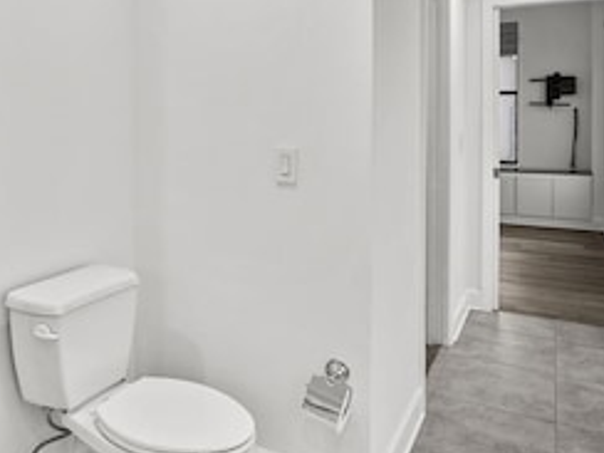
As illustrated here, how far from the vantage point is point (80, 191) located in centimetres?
207

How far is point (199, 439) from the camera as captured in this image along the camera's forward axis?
1.72 m

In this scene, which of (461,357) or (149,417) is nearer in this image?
(149,417)

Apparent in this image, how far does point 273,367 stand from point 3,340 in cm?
89

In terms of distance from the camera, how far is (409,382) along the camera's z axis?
2.66 metres

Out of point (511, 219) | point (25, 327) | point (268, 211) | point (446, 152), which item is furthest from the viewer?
point (511, 219)

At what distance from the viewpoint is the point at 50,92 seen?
1.88m

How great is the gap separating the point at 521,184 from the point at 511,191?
138mm

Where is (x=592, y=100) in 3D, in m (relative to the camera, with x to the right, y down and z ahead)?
(3.05, -1.44, 7.02)

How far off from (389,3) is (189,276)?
1208mm

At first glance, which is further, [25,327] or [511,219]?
[511,219]

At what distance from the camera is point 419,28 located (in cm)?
251

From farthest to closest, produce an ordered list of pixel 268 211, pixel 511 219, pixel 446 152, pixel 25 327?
pixel 511 219 → pixel 446 152 → pixel 268 211 → pixel 25 327

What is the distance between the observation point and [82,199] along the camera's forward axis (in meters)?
2.08

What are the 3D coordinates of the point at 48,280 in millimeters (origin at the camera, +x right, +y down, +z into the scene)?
(-827, 167, 1932)

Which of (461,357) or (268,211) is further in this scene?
(461,357)

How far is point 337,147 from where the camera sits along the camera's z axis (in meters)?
1.98

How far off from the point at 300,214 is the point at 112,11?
1014mm

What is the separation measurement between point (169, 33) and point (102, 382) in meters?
1.22

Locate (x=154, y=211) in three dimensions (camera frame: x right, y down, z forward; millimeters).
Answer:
(-577, -69, 2311)

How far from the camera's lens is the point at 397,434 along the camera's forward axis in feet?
8.03

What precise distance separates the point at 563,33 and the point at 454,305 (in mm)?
4815

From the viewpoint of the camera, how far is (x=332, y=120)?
77.5 inches
